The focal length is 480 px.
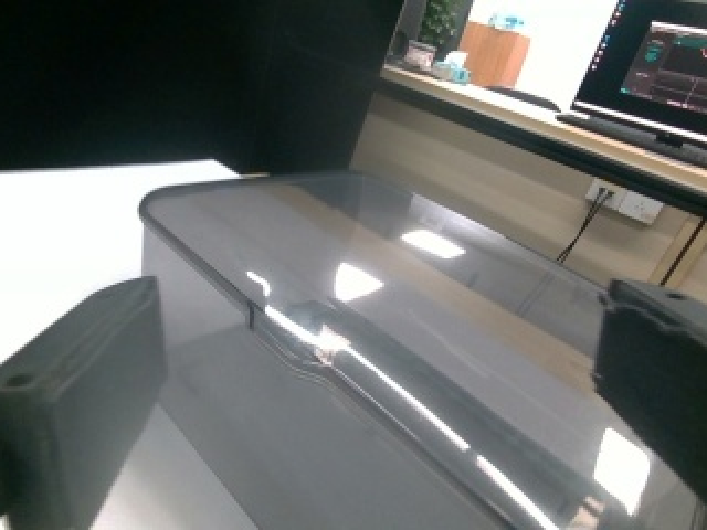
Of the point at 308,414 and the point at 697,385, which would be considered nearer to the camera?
the point at 697,385

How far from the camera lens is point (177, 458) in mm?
218

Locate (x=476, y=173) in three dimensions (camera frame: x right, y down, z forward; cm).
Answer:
(37.6, -28.3, 149.2)

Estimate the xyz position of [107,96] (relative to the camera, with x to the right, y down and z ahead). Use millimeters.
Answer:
(-632, -434, 1199)

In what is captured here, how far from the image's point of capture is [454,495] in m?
0.126

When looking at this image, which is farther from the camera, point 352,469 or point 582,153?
point 582,153

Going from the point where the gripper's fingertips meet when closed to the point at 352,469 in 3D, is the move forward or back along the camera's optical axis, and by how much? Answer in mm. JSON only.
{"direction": "forward", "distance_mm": 40}

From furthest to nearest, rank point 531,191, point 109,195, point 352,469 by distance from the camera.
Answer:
1. point 531,191
2. point 109,195
3. point 352,469

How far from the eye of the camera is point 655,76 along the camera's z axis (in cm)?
146.5

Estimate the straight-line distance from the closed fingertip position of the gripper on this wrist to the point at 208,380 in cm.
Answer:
12.0

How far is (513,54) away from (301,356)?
170.87 inches

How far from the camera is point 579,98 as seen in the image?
5.270ft

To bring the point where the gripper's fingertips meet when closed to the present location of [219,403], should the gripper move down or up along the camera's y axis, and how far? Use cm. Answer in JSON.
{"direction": "down", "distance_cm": 5.2}

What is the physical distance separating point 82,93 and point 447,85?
1.085 metres

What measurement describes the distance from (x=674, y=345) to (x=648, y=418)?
0.014 metres

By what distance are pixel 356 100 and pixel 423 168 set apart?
400mm

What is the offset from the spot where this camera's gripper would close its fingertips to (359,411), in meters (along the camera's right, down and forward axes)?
(-0.003, 0.037, 0.030)

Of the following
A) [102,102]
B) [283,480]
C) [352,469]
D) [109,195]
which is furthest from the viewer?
[102,102]

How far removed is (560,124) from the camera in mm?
1383

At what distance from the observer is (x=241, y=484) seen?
0.664 ft

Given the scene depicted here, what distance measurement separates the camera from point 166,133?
1.412m

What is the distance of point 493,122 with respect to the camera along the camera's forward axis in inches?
42.75

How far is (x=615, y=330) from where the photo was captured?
0.087 m

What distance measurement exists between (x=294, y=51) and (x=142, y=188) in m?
1.061

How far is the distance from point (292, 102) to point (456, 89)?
1.740 feet

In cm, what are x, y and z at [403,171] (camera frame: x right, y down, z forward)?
(16.8, -32.0, 164.4)

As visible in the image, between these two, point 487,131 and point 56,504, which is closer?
point 56,504
